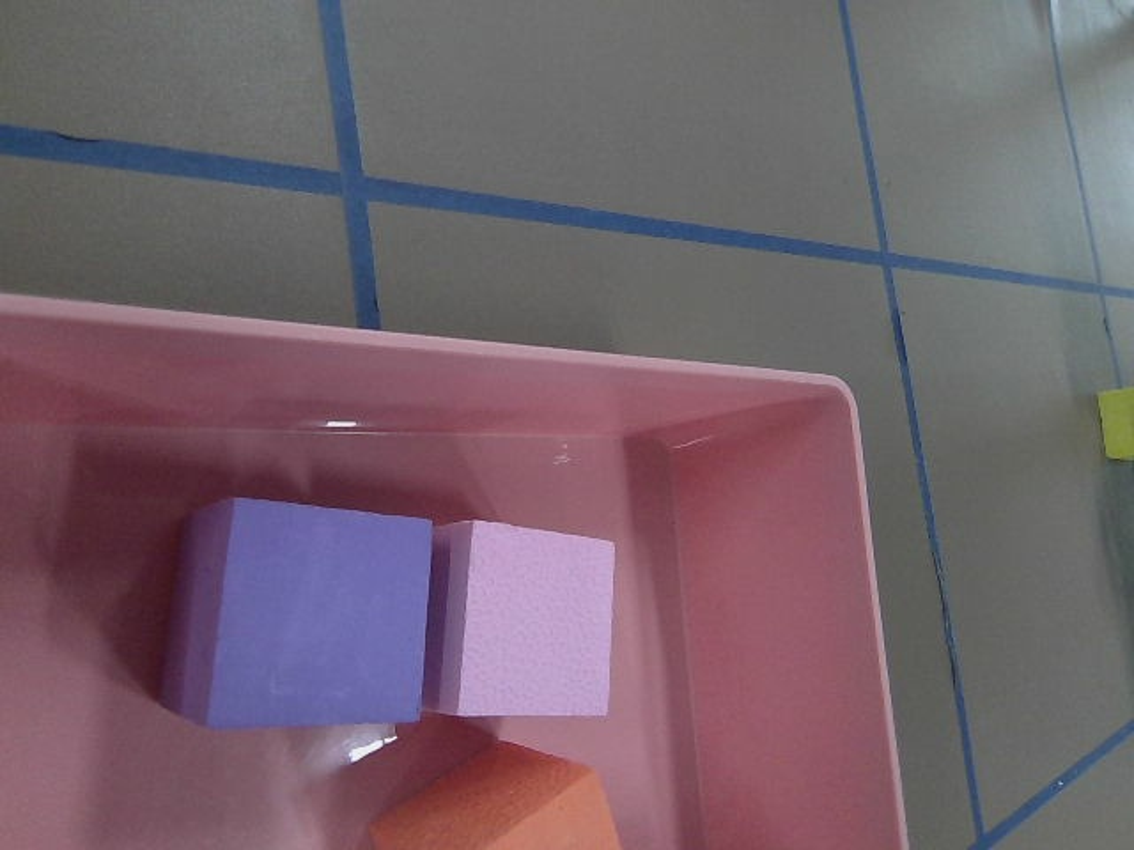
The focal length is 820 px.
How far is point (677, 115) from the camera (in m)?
0.46
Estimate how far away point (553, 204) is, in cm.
39.5
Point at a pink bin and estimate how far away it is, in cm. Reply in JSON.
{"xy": [746, 735], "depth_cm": 37.4}
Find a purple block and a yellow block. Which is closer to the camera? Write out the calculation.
Purple block: pixel (302, 602), depth ~ 23.1 cm
Yellow block: pixel (1117, 402), depth ~ 77.3 cm
Compare the depths: 23.1 < 77.3
Answer: purple block
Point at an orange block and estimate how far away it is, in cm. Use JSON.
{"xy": [514, 797], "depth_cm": 27.8}
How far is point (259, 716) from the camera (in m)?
0.22
